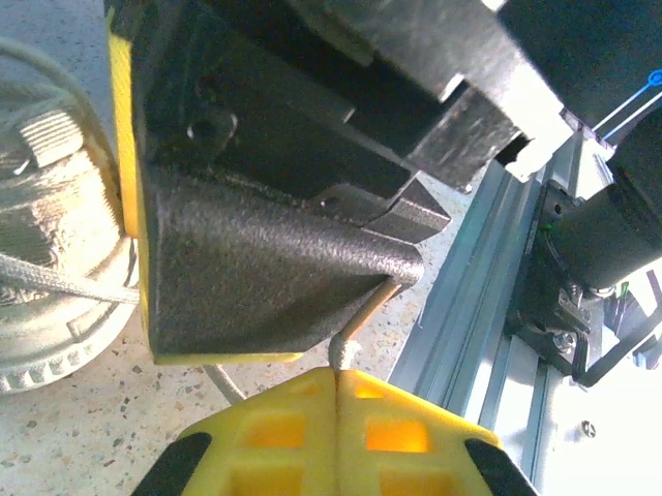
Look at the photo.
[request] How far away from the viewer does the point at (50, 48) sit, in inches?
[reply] 8.5 inches.
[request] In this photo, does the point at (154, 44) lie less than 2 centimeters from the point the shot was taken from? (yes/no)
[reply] No.
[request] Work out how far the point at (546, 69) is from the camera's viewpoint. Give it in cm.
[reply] 52.1 centimeters.
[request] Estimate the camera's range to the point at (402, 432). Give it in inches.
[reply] 2.8 inches.
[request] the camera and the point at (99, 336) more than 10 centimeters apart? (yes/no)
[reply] Yes.
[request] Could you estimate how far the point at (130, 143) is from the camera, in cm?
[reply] 10.0 centimeters.
